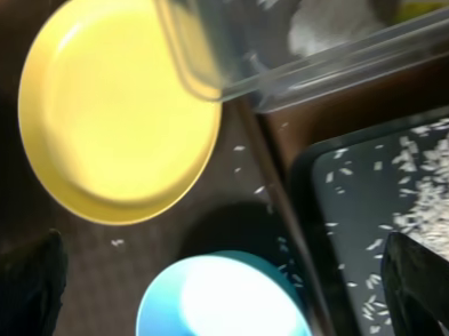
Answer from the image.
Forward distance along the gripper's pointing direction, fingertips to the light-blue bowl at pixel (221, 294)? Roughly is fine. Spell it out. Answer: Thirteen centimetres
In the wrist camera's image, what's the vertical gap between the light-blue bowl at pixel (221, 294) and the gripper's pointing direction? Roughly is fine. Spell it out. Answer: Down sixteen centimetres
